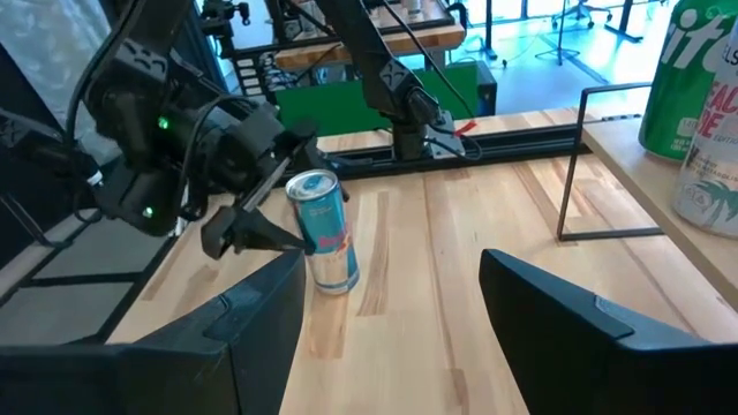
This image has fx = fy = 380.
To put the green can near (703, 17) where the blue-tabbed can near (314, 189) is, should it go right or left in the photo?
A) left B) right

A

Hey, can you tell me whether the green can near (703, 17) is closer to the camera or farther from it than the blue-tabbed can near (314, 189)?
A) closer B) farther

A

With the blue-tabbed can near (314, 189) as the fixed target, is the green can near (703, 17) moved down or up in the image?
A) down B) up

A

